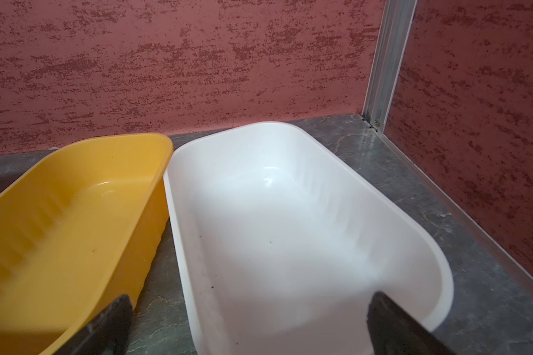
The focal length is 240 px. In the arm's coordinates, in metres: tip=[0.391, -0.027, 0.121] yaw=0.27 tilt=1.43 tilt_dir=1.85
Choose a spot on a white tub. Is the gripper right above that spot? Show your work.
White tub: pixel (292, 239)
Where the gripper would land: below the image
Error right in the image ≈ 0.040 m
Error up in the image ≈ 0.120 m
Image right, in the arm's axes = (cos(yaw), sin(yaw)) = (cos(0.27), sin(0.27)) = (0.964, 0.267)
Image up, in the arm's axes = (-sin(yaw), cos(yaw)) = (-0.267, 0.964)
Move = error right × image right + error up × image up = 0.040 × (0.964, 0.267) + 0.120 × (-0.267, 0.964) = (0.007, 0.126) m
New position = tip + move = (0.391, -0.027) + (0.007, 0.126) = (0.398, 0.099) m
Length of the move = √(0.007² + 0.126²) = 0.126 m
Lined up (within 0.02 m)? 0.126 ≥ 0.02, so no
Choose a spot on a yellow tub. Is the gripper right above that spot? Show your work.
Yellow tub: pixel (56, 250)
Where the gripper would land: below the image
Error right in the image ≈ -0.208 m
Error up in the image ≈ 0.120 m
Image right, in the arm's axes = (cos(yaw), sin(yaw)) = (cos(0.27), sin(0.27)) = (0.964, 0.267)
Image up, in the arm's axes = (-sin(yaw), cos(yaw)) = (-0.267, 0.964)
Move = error right × image right + error up × image up = -0.208 × (0.964, 0.267) + 0.120 × (-0.267, 0.964) = (-0.233, 0.060) m
New position = tip + move = (0.391, -0.027) + (-0.233, 0.060) = (0.158, 0.033) m
Length of the move = √((-0.233)² + 0.060²) = 0.241 m
Lined up (within 0.02 m)? 0.241 ≥ 0.02, so no
